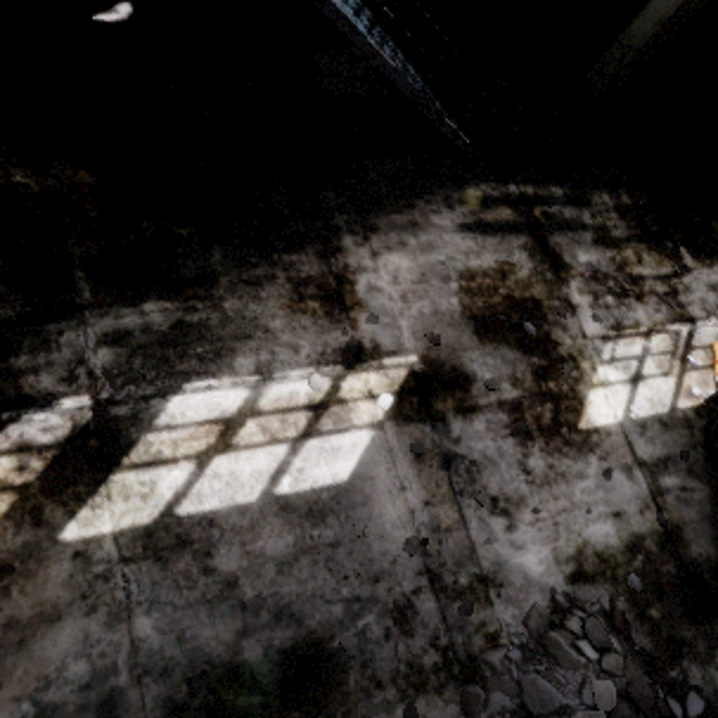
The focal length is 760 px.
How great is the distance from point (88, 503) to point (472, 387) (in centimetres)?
421

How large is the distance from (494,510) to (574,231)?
464cm

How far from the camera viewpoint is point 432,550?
763 cm

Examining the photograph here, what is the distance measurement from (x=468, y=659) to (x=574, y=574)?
64.1 inches

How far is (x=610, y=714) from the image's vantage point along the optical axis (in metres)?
7.12

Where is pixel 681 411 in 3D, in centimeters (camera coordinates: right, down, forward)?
(435, 69, 991)

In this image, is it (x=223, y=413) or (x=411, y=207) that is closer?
(x=223, y=413)

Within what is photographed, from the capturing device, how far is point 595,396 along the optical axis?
371 inches

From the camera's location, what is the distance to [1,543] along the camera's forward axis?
20.6 ft

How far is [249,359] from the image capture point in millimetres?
7786

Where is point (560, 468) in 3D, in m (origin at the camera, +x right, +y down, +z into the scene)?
(2.36, 1.25, 8.70)

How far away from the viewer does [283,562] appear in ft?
23.1

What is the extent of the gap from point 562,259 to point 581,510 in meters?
3.58

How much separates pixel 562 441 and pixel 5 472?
5.77 metres

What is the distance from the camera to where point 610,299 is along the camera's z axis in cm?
1033

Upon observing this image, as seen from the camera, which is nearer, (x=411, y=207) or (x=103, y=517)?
(x=103, y=517)

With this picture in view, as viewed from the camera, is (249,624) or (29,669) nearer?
(29,669)

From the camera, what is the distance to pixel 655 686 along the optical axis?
772 centimetres

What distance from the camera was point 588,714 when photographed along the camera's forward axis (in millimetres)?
7085

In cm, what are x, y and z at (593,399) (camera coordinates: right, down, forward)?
(298, 50, 938)

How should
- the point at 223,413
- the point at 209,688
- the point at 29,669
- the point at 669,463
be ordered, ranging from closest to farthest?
the point at 29,669 → the point at 209,688 → the point at 223,413 → the point at 669,463

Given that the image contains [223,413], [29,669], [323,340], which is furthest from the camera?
[323,340]

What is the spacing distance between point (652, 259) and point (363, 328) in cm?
528
